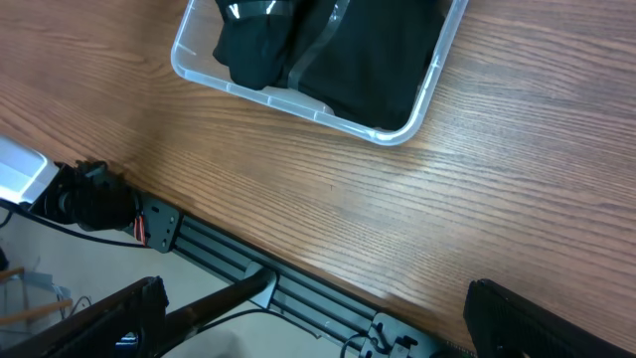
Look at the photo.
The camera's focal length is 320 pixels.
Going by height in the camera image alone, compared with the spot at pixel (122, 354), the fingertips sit higher.
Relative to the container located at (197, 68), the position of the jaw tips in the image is lower.
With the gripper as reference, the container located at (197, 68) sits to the left.
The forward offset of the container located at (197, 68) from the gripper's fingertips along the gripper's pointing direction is 31cm.
